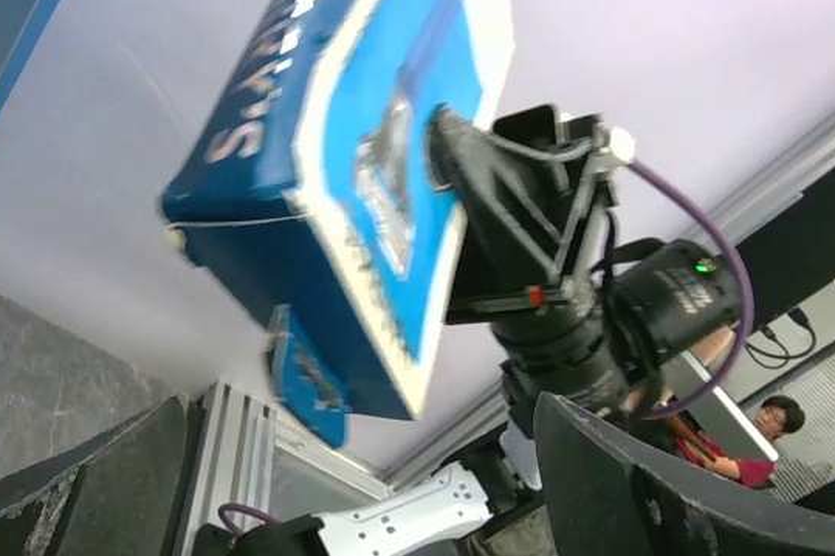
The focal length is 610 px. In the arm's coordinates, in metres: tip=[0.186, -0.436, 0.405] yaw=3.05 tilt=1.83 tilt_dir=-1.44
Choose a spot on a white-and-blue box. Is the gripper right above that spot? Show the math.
White-and-blue box: at (302, 197)
Going straight down, the gripper lands: below the picture
Error right in the picture ~ -0.044 m
Error up in the picture ~ -0.006 m (measured parallel to the ground, though from here the point appears above the landing spot)
Picture right, in the arm's axes = (cos(yaw), sin(yaw)) = (cos(3.05), sin(3.05)) = (-0.996, 0.091)
Picture up, in the arm's axes = (-sin(yaw), cos(yaw)) = (-0.091, -0.996)
Move = error right * picture right + error up * picture up = -0.044 * (-0.996, 0.091) + (-0.006) * (-0.091, -0.996) = (0.044, 0.002) m
New position = tip + move = (0.186, -0.436) + (0.044, 0.002) = (0.230, -0.434) m
Length of the move = sqrt(0.044**2 + 0.002**2) = 0.044 m
Lined up (within 0.02 m)? 0.044 >= 0.02, so no
